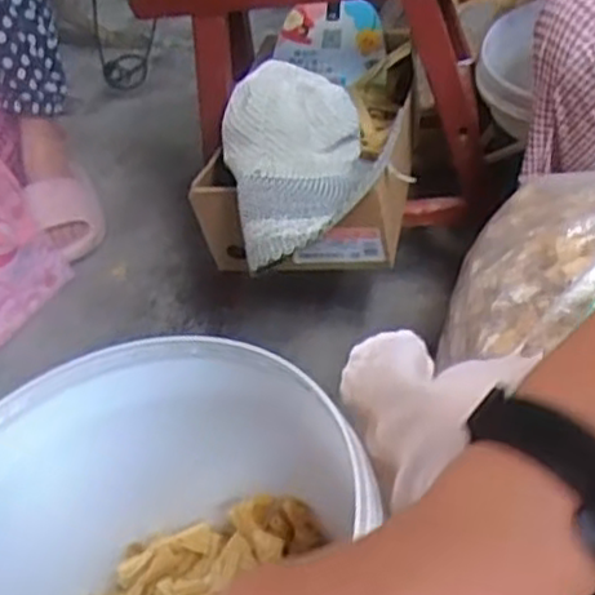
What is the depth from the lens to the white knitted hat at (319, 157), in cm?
86.2
